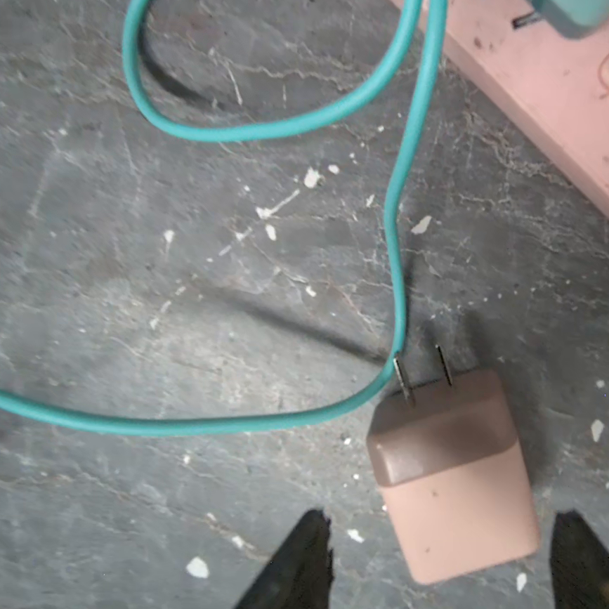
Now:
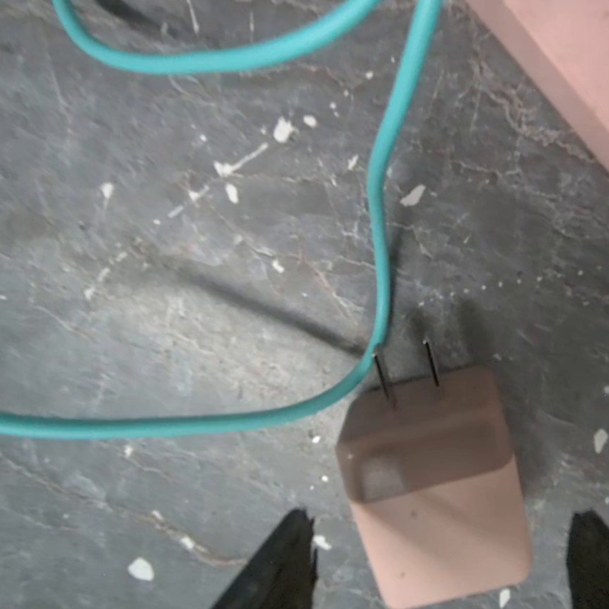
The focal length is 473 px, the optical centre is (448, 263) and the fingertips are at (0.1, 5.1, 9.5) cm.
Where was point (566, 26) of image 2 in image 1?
[535, 83]
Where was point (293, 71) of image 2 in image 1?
[320, 130]
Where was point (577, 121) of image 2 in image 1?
[553, 155]
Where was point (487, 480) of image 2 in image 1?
[498, 462]
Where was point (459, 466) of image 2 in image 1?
[472, 450]
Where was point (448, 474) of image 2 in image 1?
[463, 457]
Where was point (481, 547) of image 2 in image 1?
[497, 526]
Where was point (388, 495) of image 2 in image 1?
[411, 478]
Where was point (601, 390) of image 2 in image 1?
[594, 385]
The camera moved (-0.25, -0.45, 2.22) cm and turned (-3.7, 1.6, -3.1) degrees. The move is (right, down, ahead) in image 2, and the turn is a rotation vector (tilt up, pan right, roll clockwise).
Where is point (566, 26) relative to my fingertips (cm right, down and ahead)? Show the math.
Match in image 1: (535, 83)
Lens distortion: small
Without the rotation = (535, 83) rotated by (3.7, -1.6, 3.1) degrees = (534, 53)
Parallax in x = 534 - 566 = -32 px
Pixels from centre = 534 - 448 = 86 px
Depth = (focal length * move right - pixels from centre * move ahead) / parallax = (473 * (-0.25) - 86 * 2.22) / (-32) = (-118.25 - 190.92) / (-32) = -309.17 / (-32) = 9.7 cm
Right of the camera: about 2.4 cm
Down from the camera: about -4.5 cm
Offset = (right, down, depth) - fingertips = (2.4, -4.5, 9.7) - (0.1, 5.1, 9.5) = (2.3, -9.6, 0.2) cm
Between the fingers? no
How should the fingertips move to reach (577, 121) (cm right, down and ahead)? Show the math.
Match in image 1: (553, 155)
Lens distortion: small
Without the rotation = (553, 155) rotated by (3.7, -1.6, 3.1) degrees = (547, 129)
Parallax in x = 547 - 577 = -30 px
Pixels from centre = 547 - 448 = 99 px
Depth = (focal length * move right - pixels from centre * move ahead) / parallax = (473 * (-0.25) - 99 * 2.22) / (-30) = (-118.25 - 219.78) / (-30) = -338.03 / (-30) = 11.3 cm
Right of the camera: about 3.1 cm
Down from the camera: about -3.2 cm
Offset = (right, down, depth) - fingertips = (3.1, -3.2, 11.3) - (0.1, 5.1, 9.5) = (3.0, -8.3, 1.8) cm
Between the fingers? no
